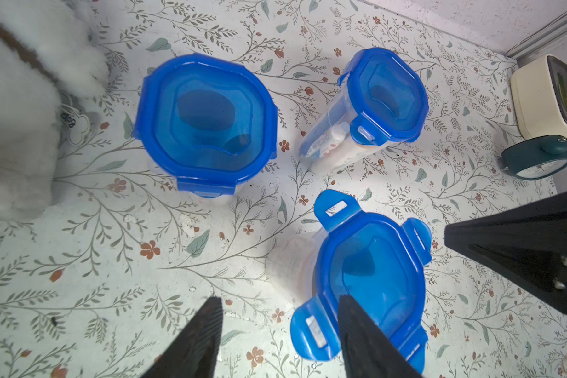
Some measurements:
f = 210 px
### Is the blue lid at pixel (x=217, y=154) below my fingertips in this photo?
No

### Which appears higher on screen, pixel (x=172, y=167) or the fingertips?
Pixel (x=172, y=167)

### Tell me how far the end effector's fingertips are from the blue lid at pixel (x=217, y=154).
Roughly 88 millimeters

